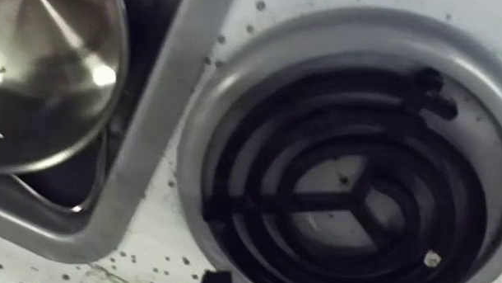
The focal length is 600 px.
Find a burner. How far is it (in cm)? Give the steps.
Location: (345, 195)
Edges: (205, 193), (484, 193)
Size in the image = 484 − 205 = 279 px
True size ≈ 10.1 cm
Depth = focal length × true size / size in the image = 600 × 10.1 / 279 = 21.7 cm
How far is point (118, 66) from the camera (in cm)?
21.7
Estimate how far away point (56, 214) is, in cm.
26.2
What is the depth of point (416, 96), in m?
0.196
